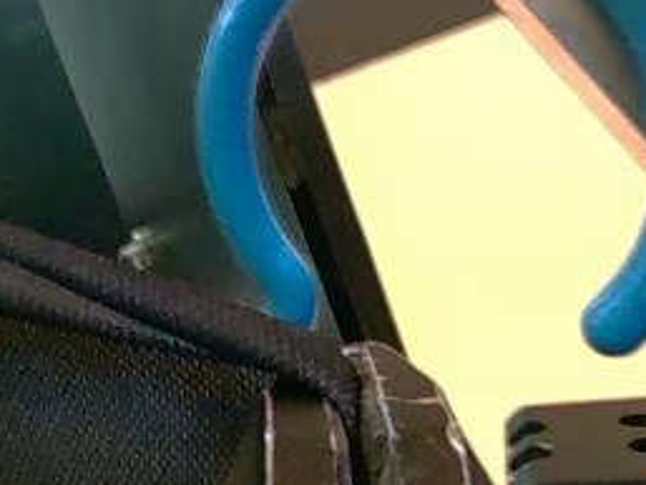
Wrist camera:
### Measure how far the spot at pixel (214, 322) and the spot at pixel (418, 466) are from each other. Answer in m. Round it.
0.03 m

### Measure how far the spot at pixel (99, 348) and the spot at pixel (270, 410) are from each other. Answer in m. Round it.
0.02 m

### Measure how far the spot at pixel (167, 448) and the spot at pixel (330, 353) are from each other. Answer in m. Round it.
0.02 m

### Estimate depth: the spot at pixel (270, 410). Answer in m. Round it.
0.09 m

